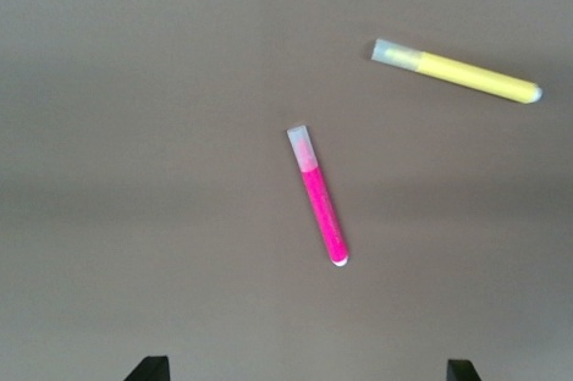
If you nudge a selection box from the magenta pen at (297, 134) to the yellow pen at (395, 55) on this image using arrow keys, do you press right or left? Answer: right
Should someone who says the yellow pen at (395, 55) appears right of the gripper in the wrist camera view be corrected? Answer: no
